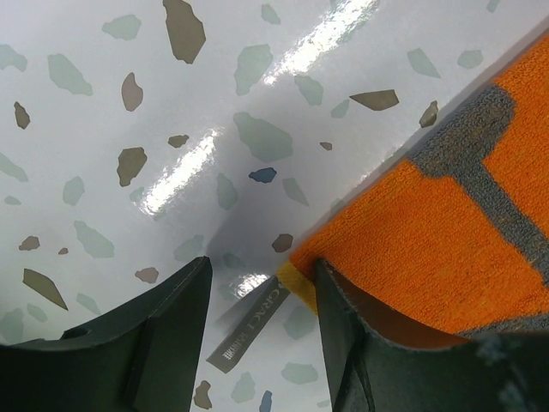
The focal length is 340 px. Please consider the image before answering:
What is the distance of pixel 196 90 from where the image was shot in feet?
0.43

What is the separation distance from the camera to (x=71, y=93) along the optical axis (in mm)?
134

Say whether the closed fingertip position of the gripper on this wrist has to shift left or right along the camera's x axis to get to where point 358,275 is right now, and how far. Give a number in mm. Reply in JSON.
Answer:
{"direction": "right", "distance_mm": 44}

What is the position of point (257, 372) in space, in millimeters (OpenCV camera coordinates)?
(-12, 85, 173)

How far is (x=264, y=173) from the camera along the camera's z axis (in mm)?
141

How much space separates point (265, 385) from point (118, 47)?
0.563 feet

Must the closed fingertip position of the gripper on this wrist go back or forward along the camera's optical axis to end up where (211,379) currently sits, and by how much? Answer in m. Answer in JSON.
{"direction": "forward", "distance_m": 0.027}

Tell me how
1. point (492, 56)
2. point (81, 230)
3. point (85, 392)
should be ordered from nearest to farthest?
point (85, 392) → point (492, 56) → point (81, 230)

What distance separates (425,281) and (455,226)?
0.092 feet

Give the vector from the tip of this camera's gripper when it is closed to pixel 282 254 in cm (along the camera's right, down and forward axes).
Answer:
(0.9, -0.4, 0.4)

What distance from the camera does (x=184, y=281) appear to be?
0.11 meters

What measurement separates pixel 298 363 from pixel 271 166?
102 mm

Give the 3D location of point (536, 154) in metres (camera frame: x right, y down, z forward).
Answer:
(0.102, -0.022, 0.132)

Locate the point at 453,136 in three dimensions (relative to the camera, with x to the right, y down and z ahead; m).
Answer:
(0.070, -0.029, 0.134)

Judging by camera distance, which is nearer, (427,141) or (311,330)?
(427,141)

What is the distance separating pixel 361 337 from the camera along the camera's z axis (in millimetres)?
70

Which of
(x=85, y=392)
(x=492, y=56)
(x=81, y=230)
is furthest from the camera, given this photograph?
(x=81, y=230)

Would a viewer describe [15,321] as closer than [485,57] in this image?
No

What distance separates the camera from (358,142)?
0.447ft

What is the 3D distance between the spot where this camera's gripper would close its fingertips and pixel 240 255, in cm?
1.1

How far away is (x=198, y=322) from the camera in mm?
123

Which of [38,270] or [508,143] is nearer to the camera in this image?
[508,143]

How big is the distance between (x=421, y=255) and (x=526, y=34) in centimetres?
9.3

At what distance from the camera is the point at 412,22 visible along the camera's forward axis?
0.12m

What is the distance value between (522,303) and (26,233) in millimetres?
230

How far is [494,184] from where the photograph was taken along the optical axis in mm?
137
